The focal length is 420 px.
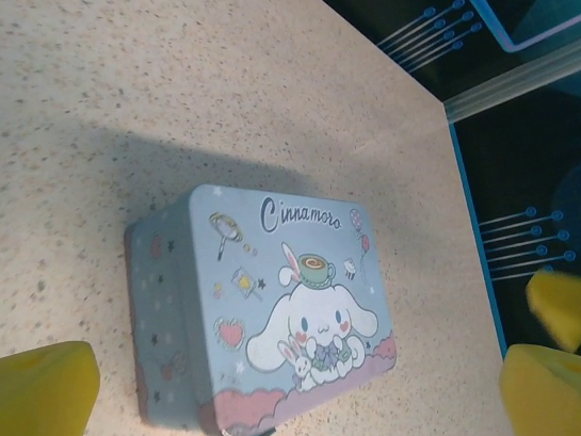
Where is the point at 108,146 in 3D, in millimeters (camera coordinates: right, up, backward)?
(-119, 47, -269)

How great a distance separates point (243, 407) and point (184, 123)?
213mm

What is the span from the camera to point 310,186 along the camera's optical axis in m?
0.423

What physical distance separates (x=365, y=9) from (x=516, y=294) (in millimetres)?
568

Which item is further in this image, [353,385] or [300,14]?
[300,14]

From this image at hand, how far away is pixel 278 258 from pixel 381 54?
53.0cm

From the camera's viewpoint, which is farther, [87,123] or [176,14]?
[176,14]

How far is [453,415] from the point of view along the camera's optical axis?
51.6 centimetres

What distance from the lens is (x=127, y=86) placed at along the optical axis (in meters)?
0.291

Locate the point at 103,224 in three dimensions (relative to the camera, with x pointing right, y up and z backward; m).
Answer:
(-0.114, -0.004, -0.253)

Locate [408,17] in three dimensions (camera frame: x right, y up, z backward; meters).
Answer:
(0.187, 0.317, -0.647)

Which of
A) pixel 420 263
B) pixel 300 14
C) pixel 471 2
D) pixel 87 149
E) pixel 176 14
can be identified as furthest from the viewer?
pixel 471 2

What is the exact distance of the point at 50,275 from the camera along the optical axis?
223 millimetres

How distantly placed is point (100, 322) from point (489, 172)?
0.801 metres

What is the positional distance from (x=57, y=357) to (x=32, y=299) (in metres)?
0.159

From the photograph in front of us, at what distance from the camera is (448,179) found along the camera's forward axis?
0.740 metres

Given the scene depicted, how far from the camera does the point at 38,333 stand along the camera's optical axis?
0.695 ft

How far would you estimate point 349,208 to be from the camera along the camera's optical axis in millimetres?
321

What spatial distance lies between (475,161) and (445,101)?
0.477 ft

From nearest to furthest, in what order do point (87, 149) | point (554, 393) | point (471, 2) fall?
point (554, 393), point (87, 149), point (471, 2)

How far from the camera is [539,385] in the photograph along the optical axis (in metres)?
0.080

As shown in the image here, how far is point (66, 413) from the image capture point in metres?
0.084
